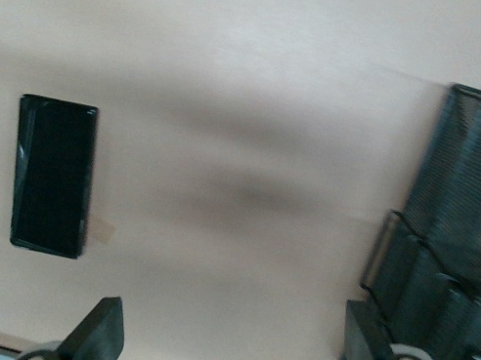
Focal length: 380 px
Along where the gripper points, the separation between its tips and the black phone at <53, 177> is 20.8 cm.
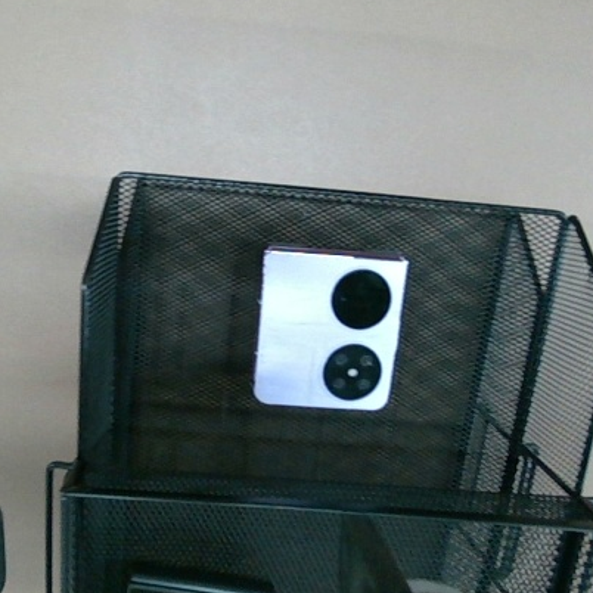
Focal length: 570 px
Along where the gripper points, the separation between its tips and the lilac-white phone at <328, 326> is 14.2 cm.
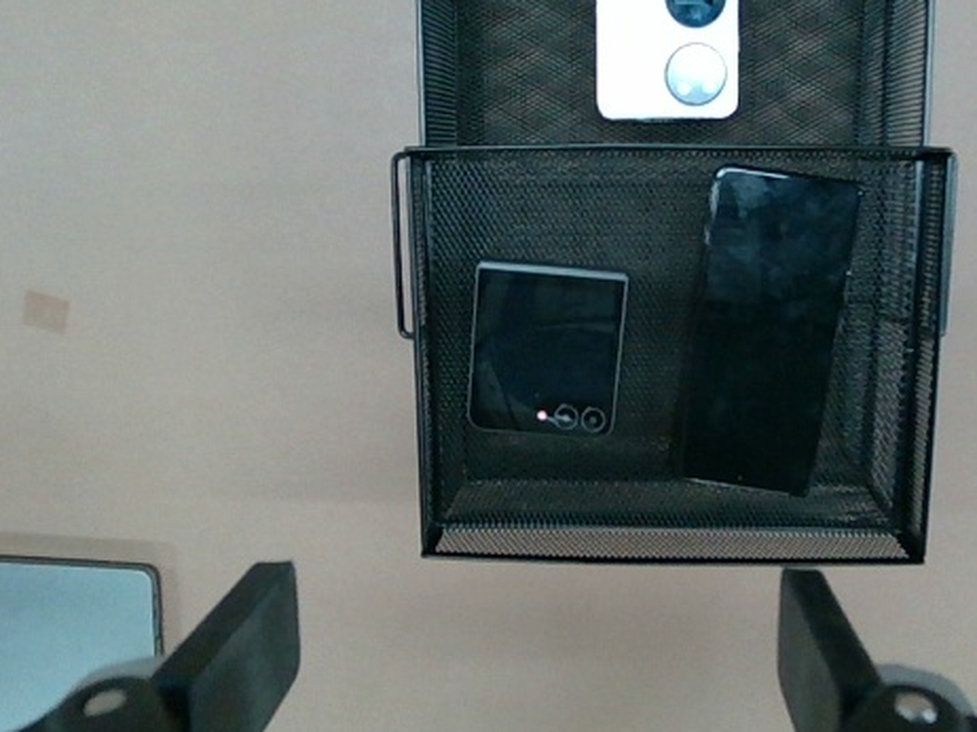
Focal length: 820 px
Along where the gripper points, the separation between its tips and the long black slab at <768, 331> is 24.3 cm.
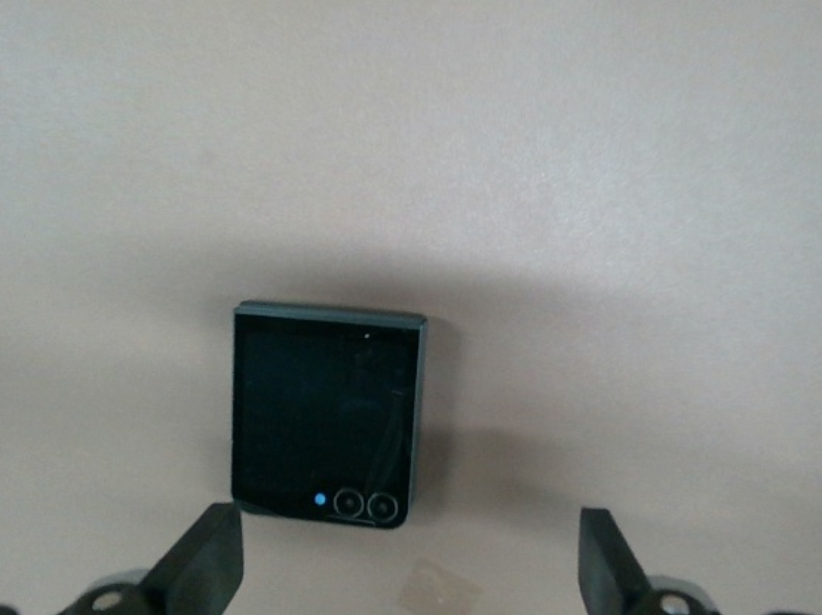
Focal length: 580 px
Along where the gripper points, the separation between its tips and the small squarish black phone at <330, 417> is 5.8 cm.
